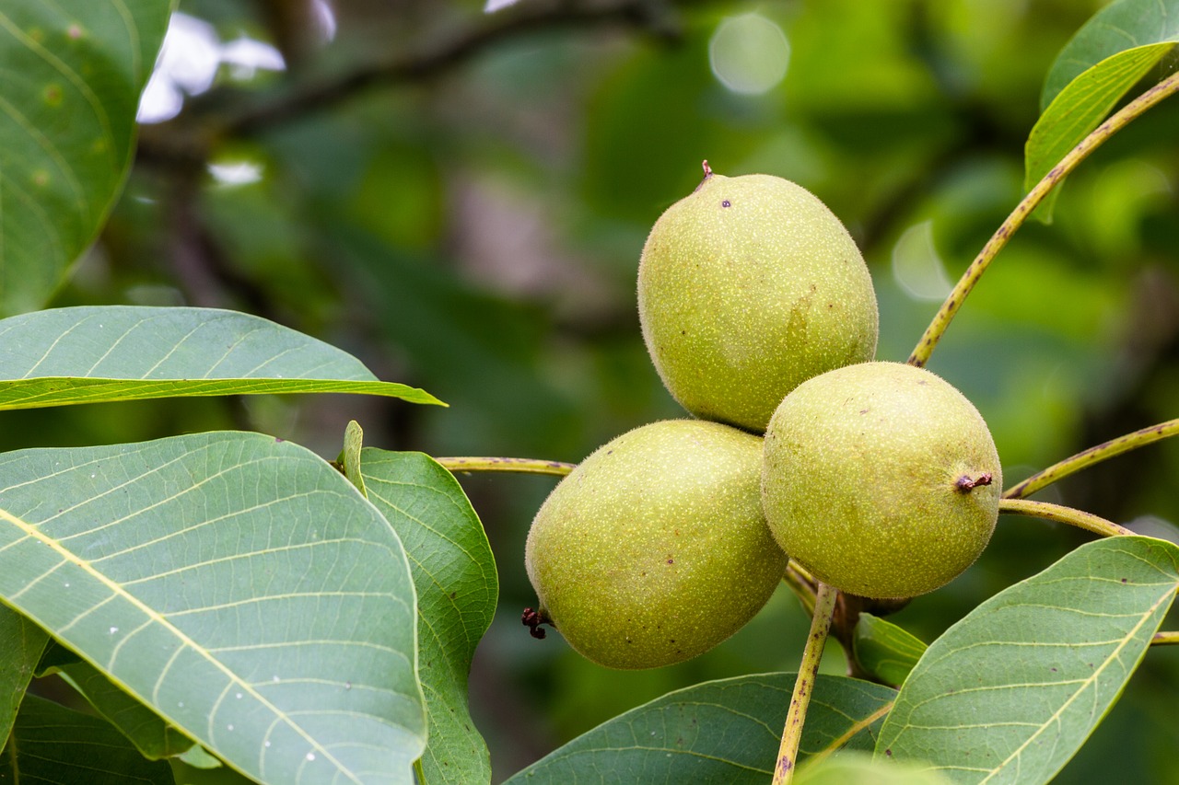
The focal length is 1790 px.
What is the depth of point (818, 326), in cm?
35.2
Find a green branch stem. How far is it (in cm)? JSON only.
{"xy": [805, 684], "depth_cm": 32.4}
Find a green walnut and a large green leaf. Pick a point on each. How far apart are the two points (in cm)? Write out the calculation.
Green walnut: pixel (752, 296), depth ~ 35.2 cm
Large green leaf: pixel (717, 733), depth ~ 34.6 cm
Gap across the image ~ 8.5 cm
Depth gap = 35.2 - 34.6 = 0.6 cm
Distance = sqrt(gap across the image**2 + depth gap**2) = sqrt(8.5**2 + 0.6**2) = 8.5 cm
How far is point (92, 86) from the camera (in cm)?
43.4
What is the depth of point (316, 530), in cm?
29.5
